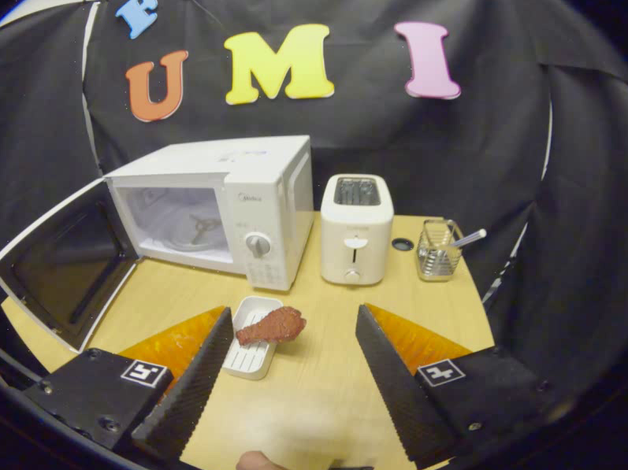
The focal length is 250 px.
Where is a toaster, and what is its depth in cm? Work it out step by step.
Position in the image: (366, 220)
Edge pixels: (321, 229), (390, 229)
Size in pixels = 390 - 321 = 69 px
Actual size ≈ 11.5 cm
Depth = focal length · actual size / size in pixels = 250 · 11.5 / 69 = 41.7 cm
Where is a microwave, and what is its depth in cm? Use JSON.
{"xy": [205, 205], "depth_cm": 69.1}
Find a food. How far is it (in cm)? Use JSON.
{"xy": [281, 325], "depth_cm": 28.5}
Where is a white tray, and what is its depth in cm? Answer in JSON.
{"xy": [247, 362], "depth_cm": 30.4}
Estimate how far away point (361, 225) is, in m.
0.38
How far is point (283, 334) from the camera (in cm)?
27.4
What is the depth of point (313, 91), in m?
0.67
